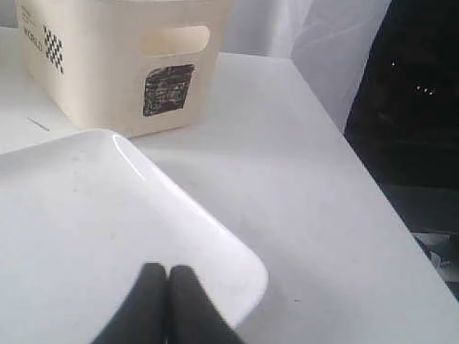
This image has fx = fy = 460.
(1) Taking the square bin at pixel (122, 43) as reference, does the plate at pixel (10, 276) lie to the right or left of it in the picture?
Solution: left
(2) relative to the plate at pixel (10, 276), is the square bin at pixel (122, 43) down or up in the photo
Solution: up
